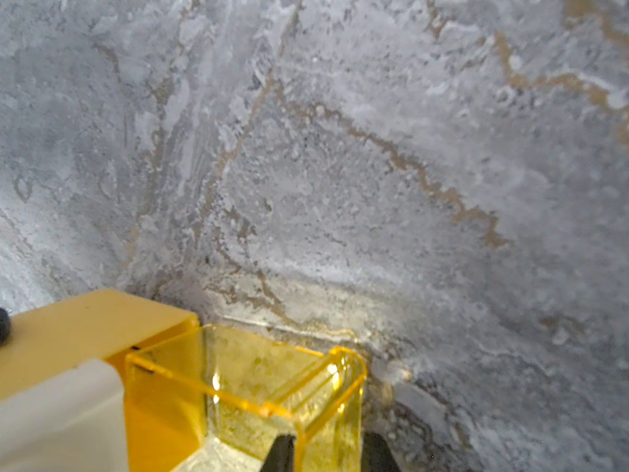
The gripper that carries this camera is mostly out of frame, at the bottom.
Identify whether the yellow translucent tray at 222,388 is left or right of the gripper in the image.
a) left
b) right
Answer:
a) left
